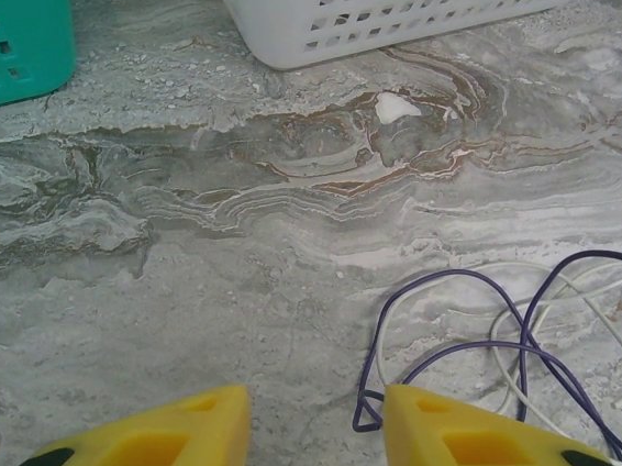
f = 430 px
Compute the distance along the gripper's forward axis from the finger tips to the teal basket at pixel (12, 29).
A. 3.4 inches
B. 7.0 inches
A. 3.4 inches
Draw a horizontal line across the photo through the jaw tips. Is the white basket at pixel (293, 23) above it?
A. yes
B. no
A. yes
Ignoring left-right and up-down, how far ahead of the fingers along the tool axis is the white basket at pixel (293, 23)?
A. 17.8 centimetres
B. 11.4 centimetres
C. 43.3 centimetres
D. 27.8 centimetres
B. 11.4 centimetres
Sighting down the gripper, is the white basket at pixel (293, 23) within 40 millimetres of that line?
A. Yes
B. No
B. No
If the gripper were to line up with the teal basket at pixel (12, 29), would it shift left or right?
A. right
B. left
B. left
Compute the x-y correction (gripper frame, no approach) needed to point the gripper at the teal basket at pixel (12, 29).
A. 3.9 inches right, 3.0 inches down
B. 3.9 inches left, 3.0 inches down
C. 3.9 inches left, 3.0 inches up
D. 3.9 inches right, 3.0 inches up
C. 3.9 inches left, 3.0 inches up
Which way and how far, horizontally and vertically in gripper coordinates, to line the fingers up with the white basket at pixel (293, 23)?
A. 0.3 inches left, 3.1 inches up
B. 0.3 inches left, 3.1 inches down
A. 0.3 inches left, 3.1 inches up
